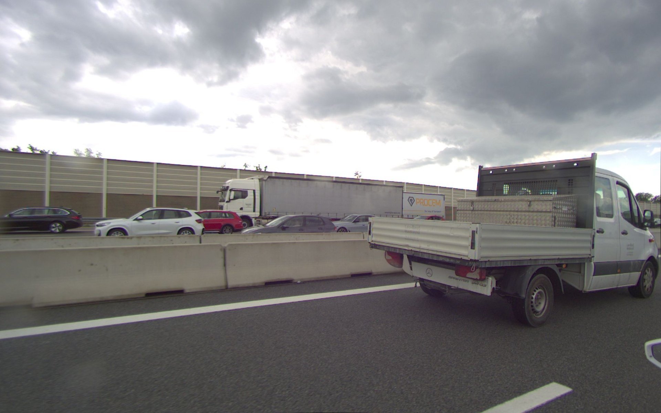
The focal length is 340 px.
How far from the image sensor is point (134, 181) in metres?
32.0

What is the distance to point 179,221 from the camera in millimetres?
15586

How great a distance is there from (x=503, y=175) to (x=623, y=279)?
5.75m

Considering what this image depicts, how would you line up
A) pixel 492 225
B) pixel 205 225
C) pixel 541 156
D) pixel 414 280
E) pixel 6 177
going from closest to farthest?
pixel 414 280, pixel 492 225, pixel 541 156, pixel 205 225, pixel 6 177

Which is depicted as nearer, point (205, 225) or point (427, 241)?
point (427, 241)

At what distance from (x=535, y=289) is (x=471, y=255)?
156cm

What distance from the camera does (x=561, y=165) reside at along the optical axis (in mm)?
5059

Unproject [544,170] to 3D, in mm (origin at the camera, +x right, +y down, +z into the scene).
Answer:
(2999, -528, 4810)

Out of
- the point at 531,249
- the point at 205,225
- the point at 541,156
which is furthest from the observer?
the point at 205,225

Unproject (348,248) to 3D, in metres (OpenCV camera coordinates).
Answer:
(0.13, 0.33, 2.91)

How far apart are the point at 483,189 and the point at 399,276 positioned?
170 cm

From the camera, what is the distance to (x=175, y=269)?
233 inches

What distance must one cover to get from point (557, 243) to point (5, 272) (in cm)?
787

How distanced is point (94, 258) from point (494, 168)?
6.14 metres

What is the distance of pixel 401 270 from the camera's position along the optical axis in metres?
3.28

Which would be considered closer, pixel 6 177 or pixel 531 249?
pixel 531 249

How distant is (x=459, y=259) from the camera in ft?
12.1

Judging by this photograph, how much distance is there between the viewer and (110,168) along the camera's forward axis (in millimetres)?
31086

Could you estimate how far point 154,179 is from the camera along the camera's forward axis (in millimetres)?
32752

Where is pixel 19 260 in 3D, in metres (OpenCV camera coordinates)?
(-4.56, 0.71, 4.93)

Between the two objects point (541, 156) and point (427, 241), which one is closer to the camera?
point (427, 241)

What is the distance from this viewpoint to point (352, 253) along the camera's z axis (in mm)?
2963

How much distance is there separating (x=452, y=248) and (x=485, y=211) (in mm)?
941
